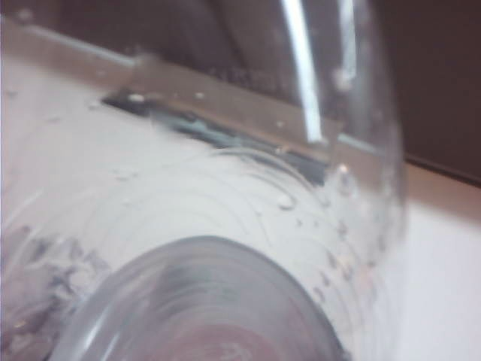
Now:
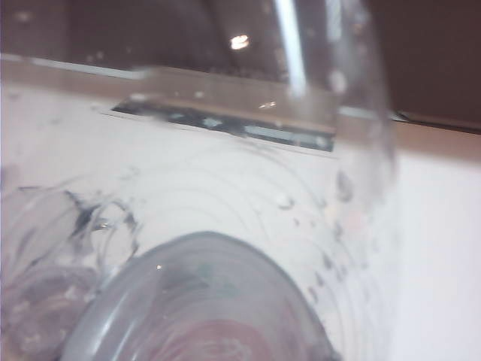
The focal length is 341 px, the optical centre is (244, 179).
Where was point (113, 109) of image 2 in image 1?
[101, 102]
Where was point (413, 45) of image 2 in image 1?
[421, 90]
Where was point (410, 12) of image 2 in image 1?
[425, 58]
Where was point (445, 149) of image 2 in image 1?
[433, 197]
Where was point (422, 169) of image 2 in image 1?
[409, 218]
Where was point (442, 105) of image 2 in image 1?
[437, 151]
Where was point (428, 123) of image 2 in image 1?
[420, 165]
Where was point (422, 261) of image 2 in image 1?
[398, 328]
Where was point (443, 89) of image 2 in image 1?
[441, 137]
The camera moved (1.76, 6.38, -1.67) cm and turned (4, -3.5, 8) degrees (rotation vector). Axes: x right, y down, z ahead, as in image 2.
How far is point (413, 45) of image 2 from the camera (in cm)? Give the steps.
In image 1: (421, 90)
Lens distortion: small
Without the rotation = (421, 90) rotated by (-4, 3.5, -8) degrees = (432, 87)
Parallax in y = 87 - 45 = 42 px
Pixels from centre = 87 - 179 = -92 px
Depth = (focal length * move down - pixels from centre * move ahead) / parallax = (341 * 6.38 - (-92) * (-1.67)) / 42 = (2175.58 - 153.64) / 42 = 2021.94 / 42 = 48.1 cm
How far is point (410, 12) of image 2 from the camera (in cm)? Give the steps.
In image 1: (425, 58)
Lens distortion: small
Without the rotation = (425, 58) rotated by (-4, 3.5, -8) degrees = (430, 55)
Parallax in y = 55 - 12 = 43 px
Pixels from centre = 55 - 179 = -124 px
Depth = (focal length * move down - pixels from centre * move ahead) / parallax = (341 * 6.38 - (-124) * (-1.67)) / 43 = (2175.58 - 207.08) / 43 = 1968.5 / 43 = 45.8 cm
